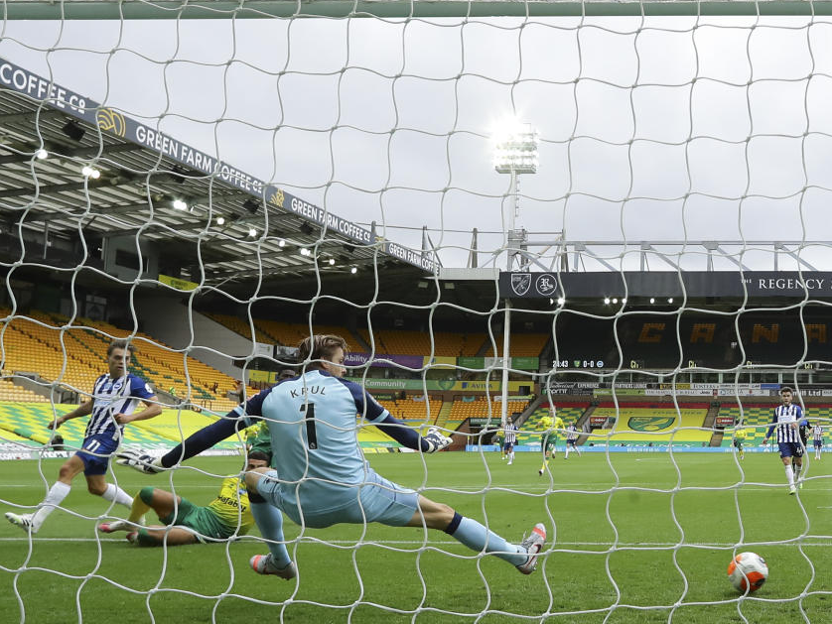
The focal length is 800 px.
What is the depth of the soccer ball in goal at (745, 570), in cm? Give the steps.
Opposite edges: (747, 551), (747, 593)
Actual size ≈ 21.5 cm
Size in pixels = 593 − 551 = 42 px
Distance from the camera = focal length × actual size ÷ size in pixels = 800 × 21.5 ÷ 42 = 409.5 cm
